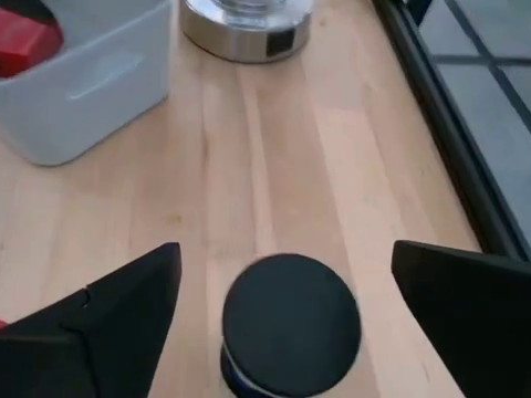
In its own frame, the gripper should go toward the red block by 196 millimeters to the left and 71 millimeters up.
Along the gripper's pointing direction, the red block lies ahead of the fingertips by 196 millimeters.
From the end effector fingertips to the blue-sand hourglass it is 25 millimeters.
